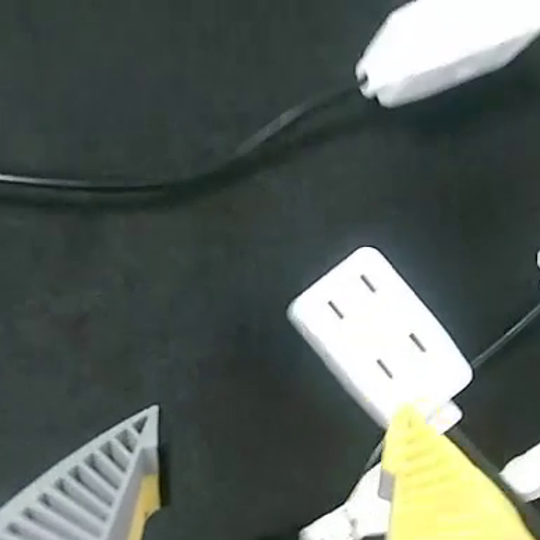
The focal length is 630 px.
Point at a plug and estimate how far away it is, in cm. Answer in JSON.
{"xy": [360, 317], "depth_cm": 18.4}
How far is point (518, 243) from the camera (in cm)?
20.7
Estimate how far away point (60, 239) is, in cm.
19.6
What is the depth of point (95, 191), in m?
0.20
